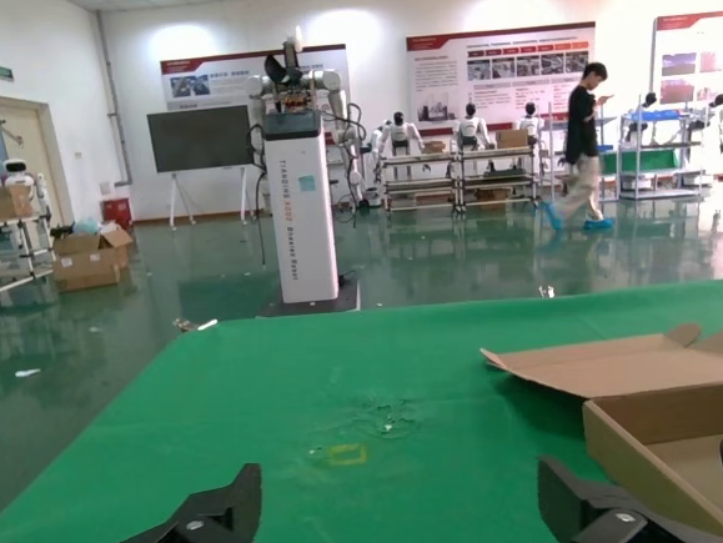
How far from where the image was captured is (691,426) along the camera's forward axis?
1.595ft

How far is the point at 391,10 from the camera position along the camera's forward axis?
6.389 metres

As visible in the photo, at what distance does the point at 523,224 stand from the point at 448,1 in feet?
10.950

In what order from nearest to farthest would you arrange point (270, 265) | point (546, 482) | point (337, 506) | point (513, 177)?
point (546, 482)
point (337, 506)
point (270, 265)
point (513, 177)

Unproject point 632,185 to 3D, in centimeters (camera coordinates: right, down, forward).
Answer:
(322.6, -102.6, 579.6)

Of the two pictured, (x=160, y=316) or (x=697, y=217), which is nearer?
(x=160, y=316)

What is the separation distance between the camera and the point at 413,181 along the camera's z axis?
237.89 inches

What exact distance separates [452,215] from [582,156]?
151.0 cm

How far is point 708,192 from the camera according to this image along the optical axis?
18.823 feet

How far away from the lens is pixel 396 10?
638.5 centimetres

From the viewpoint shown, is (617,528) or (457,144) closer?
(617,528)

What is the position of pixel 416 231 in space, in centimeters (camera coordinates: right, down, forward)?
(56.5, -41.1, 506.3)

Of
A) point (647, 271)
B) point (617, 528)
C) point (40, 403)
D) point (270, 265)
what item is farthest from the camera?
point (270, 265)

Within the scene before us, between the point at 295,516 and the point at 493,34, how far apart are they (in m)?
7.042

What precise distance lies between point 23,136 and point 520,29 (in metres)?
6.230

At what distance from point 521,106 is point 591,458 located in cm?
680.0

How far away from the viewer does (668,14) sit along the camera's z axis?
242.67 inches

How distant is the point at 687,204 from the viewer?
532.8 cm

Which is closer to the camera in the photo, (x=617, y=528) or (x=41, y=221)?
(x=617, y=528)

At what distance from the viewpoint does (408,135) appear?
600.0cm

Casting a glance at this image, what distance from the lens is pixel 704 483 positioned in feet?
1.387

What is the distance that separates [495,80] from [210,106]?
384.8cm

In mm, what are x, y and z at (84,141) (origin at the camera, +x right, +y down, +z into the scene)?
(-3633, -1702, 6391)
